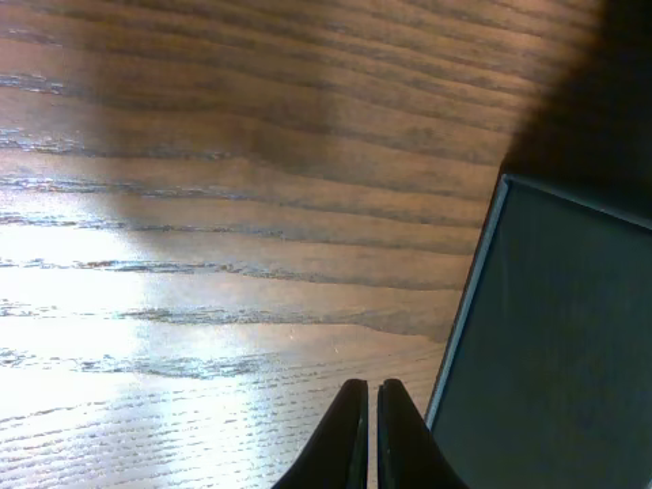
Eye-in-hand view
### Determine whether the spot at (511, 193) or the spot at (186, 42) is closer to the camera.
spot at (186, 42)

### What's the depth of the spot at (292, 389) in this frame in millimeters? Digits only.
155

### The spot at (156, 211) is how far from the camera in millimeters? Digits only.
118

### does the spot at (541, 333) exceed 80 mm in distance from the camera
Yep.

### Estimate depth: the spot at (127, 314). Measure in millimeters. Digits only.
127

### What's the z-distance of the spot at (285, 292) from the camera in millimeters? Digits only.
140

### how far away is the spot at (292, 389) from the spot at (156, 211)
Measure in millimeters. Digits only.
76

